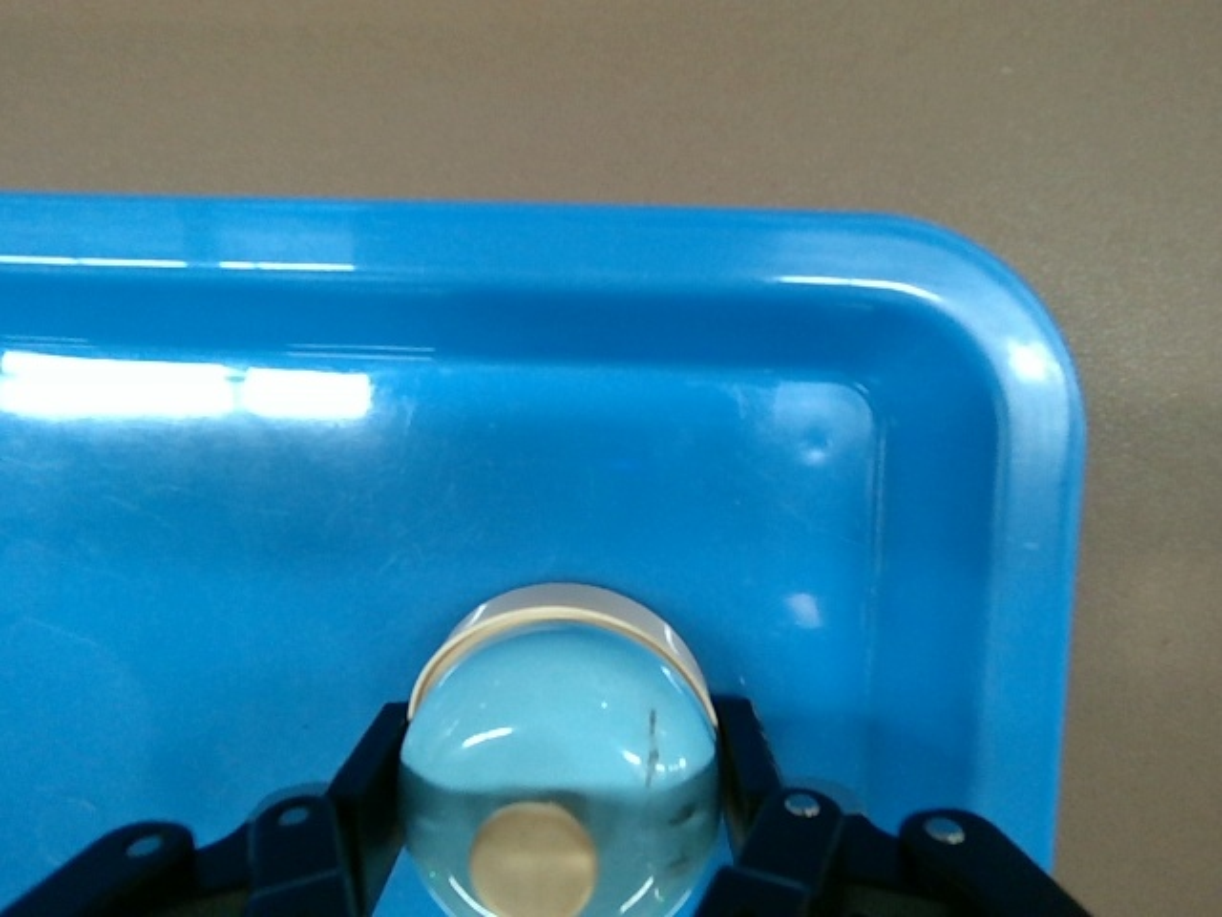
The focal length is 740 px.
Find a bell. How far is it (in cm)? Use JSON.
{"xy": [564, 765], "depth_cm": 12.0}
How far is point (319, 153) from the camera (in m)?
0.155
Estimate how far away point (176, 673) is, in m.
0.161
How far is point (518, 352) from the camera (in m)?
0.149
